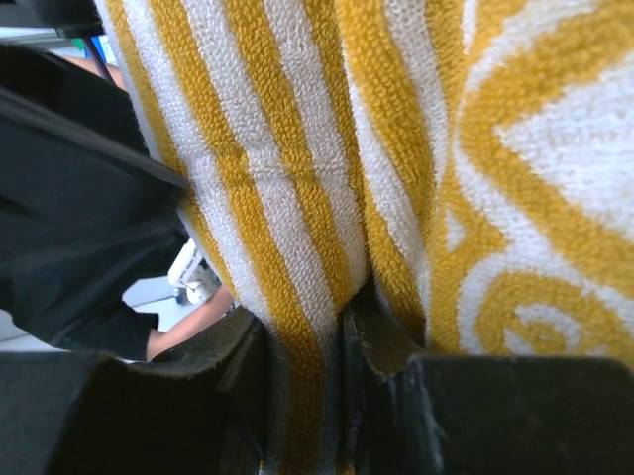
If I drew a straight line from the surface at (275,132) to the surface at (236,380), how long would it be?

Roughly 5.5 cm.

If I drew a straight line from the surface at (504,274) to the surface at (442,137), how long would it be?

Roughly 3.1 cm.

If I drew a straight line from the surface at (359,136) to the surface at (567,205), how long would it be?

Roughly 4.4 cm.

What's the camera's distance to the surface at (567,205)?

Roughly 6.1 cm.

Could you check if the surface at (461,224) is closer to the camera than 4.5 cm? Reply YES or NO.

NO.

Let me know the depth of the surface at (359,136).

Roughly 8.8 cm.

